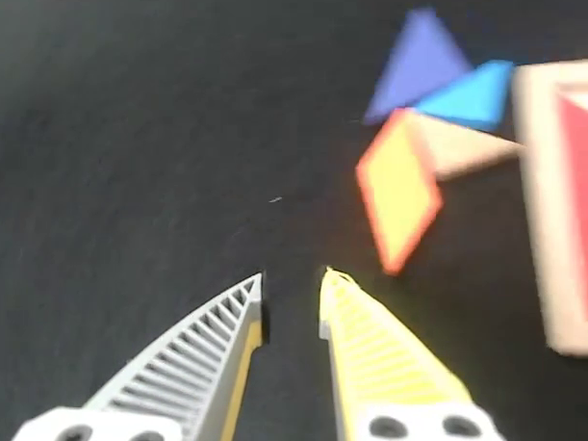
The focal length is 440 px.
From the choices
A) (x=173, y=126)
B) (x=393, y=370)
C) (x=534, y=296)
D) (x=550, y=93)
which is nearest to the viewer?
(x=393, y=370)

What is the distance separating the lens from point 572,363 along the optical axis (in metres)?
0.154

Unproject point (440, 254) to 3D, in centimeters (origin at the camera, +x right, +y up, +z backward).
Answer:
(5.7, -1.3, -17.3)

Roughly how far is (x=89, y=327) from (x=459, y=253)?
15.8cm

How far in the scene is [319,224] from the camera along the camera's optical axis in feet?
0.611

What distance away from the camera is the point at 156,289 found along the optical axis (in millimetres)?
191

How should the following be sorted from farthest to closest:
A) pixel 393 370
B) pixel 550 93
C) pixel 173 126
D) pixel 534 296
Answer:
1. pixel 173 126
2. pixel 550 93
3. pixel 534 296
4. pixel 393 370

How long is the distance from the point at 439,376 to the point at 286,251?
104 millimetres

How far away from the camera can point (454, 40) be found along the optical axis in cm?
20.5

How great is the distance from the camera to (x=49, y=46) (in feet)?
0.834

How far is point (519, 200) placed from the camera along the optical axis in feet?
0.573

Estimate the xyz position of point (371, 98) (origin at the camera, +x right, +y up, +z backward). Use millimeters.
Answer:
(36, 56, -203)

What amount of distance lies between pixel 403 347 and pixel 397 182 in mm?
92

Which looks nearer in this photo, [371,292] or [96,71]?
[371,292]

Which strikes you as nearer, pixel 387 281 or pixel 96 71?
pixel 387 281

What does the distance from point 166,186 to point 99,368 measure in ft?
0.275

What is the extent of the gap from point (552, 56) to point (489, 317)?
0.120 metres

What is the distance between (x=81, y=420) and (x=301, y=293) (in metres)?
0.112

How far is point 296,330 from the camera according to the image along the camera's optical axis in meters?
0.174

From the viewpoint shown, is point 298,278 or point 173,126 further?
point 173,126

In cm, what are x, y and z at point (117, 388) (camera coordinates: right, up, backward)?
(-3.3, -3.2, -8.3)

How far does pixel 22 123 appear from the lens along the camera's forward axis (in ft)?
0.779

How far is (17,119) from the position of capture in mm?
239
